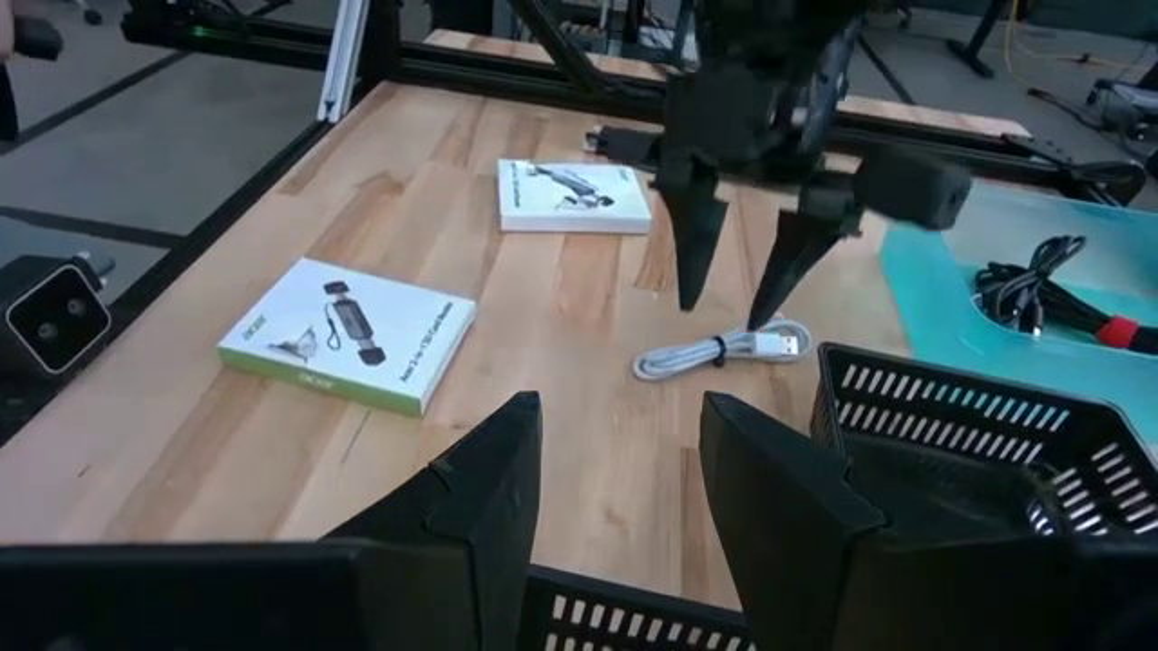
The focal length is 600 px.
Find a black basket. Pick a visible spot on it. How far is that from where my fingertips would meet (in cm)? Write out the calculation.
Where the fingertips would meet: pixel (635, 425), depth ≈ 10.9 cm
Black basket: pixel (983, 424), depth ≈ 31.3 cm
Ahead = object depth − fingertip depth = 31.3 − 10.9 = 20.4 cm
Right of the fingertips ≈ 20.5 cm
Down from the fingertips ≈ 3.4 cm
Distance = √(ahead² + right² + down²) = √(20.4² + 20.5² + 3.4²) = 29.1 cm
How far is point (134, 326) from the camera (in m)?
0.34
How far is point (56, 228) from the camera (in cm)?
178.0
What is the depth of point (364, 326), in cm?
33.7
